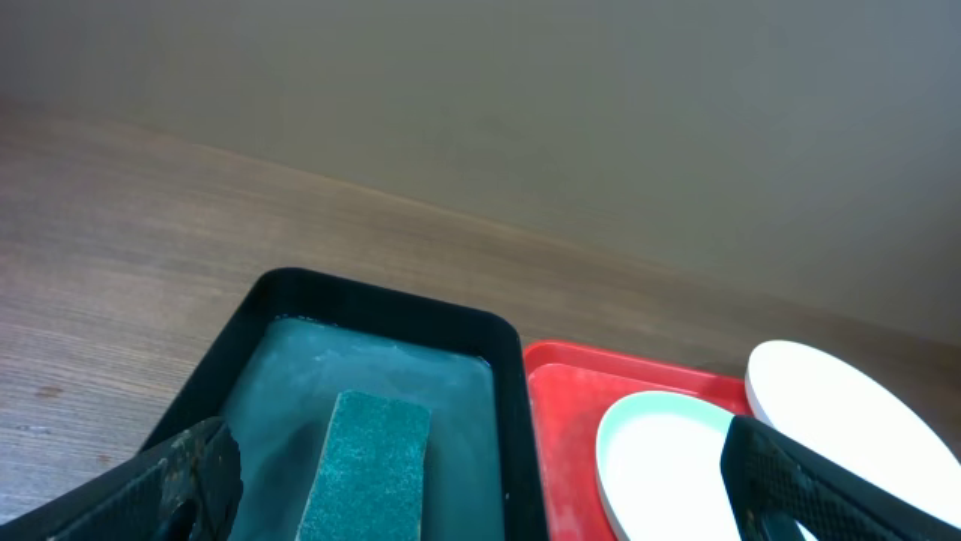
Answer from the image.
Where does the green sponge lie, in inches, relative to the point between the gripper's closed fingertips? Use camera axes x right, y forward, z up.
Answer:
-2.1, 5.1, -2.9
